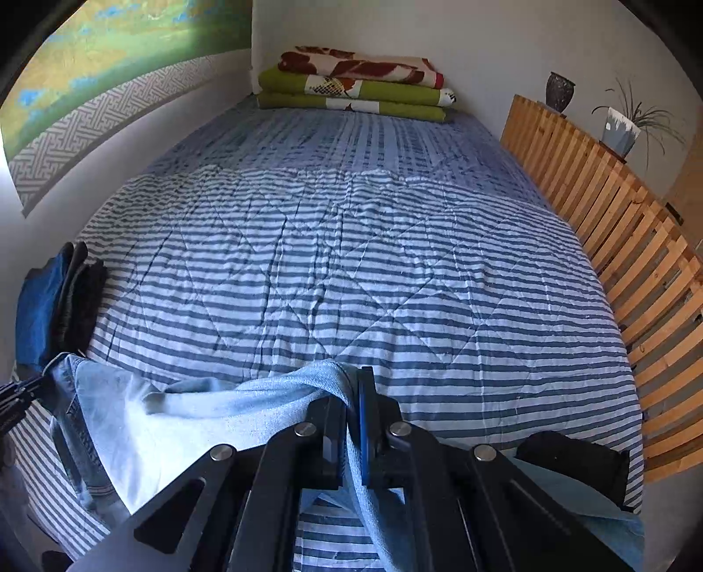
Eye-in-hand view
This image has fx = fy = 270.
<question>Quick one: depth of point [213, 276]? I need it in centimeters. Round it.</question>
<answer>42 cm</answer>
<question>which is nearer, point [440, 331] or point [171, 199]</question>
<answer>point [440, 331]</answer>
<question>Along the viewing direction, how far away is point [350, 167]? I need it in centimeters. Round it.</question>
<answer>67 cm</answer>
